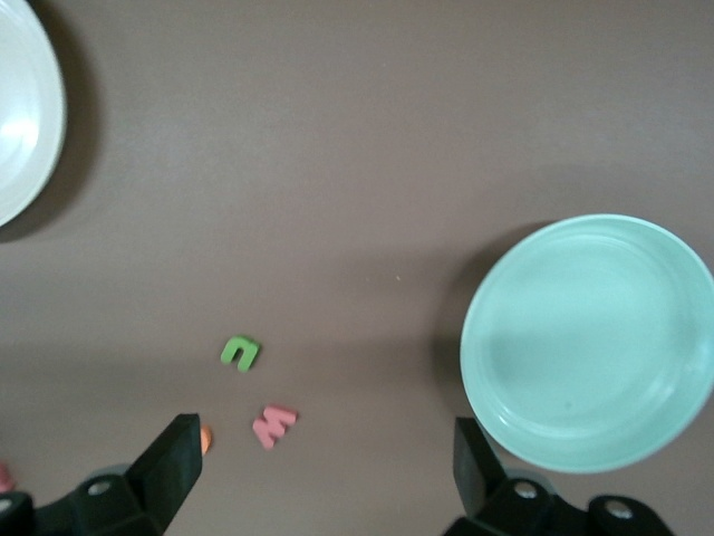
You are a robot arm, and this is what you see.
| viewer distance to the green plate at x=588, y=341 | 33.7 centimetres |
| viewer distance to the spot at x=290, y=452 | 35.3 centimetres |
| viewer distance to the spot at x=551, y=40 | 30.8 centimetres |
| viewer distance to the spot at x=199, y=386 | 34.4 centimetres |
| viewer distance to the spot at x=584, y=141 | 31.9 centimetres |
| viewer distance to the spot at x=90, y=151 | 31.5 centimetres |
